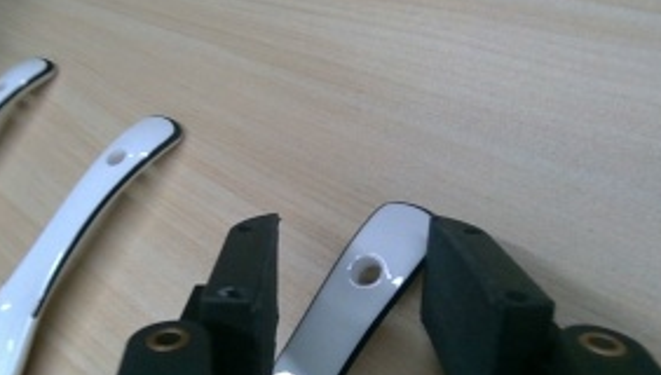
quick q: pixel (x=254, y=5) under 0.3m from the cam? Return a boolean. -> true
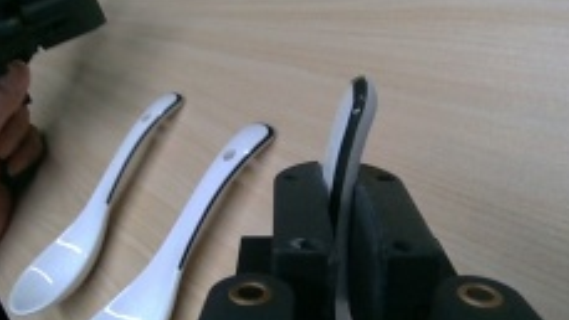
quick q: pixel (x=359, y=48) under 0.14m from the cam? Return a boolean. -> false
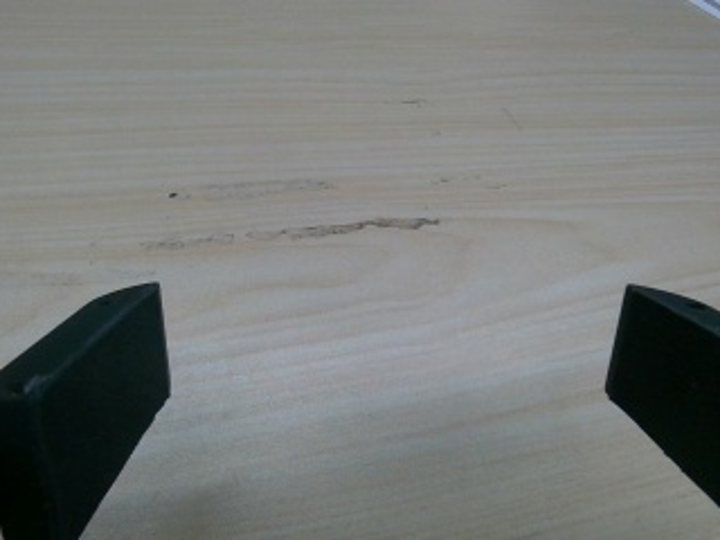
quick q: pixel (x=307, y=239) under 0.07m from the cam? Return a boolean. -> false
